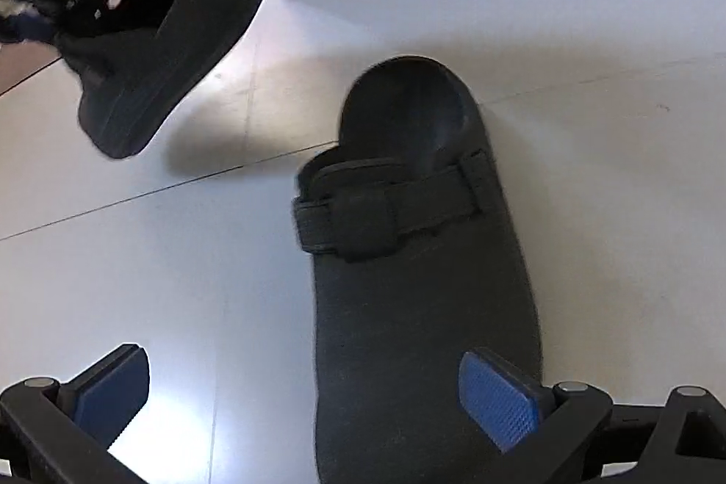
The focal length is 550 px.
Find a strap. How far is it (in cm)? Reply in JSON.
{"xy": [357, 222], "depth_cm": 24.1}
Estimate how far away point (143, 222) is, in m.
0.451
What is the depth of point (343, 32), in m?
0.456
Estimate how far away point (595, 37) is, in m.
0.340
